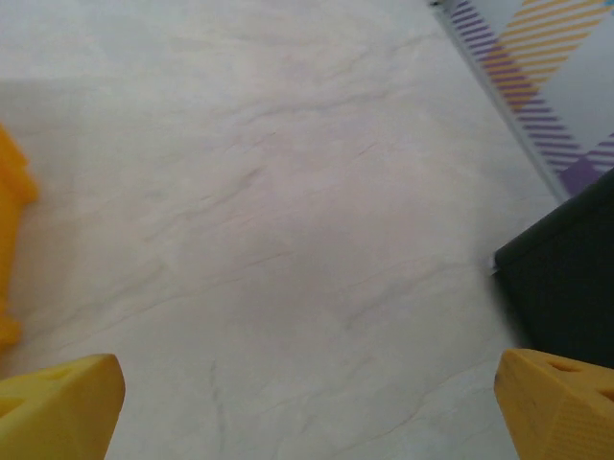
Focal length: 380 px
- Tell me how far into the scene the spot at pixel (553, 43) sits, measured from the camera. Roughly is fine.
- 0.38 m
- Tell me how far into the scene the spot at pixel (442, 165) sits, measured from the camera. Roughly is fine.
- 0.31 m
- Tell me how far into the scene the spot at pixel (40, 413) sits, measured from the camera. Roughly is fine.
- 0.07 m
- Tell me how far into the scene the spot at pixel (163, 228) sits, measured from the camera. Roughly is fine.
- 0.24 m
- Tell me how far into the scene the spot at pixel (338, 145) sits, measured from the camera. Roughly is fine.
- 0.30 m
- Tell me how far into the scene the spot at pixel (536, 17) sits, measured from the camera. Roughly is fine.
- 0.40 m
